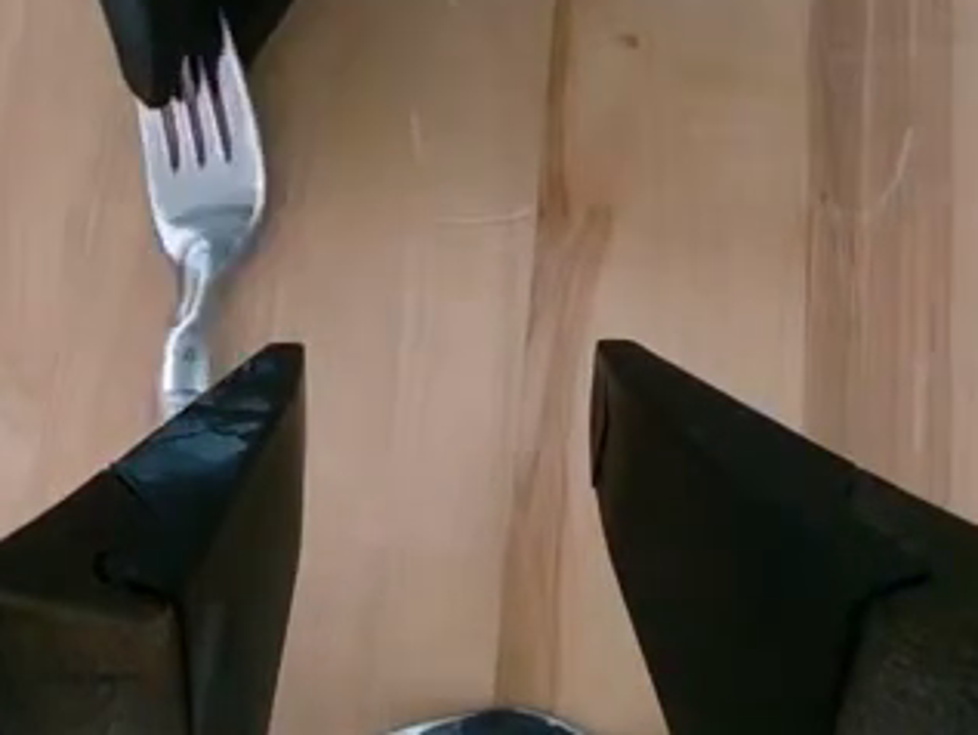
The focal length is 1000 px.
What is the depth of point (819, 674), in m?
0.061
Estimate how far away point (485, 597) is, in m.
0.174
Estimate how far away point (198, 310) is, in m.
0.203
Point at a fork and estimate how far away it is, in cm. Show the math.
Pixel: (202, 137)
Edges: (154, 230), (262, 221)
Span in the image = √((262 - 154)² + (230 - 221)²) = 108 px
Physical span ≈ 2.3 cm
Distance from the camera = focal length · physical span / span in the image = 1000 · 2.3 / 108 = 21.3 cm
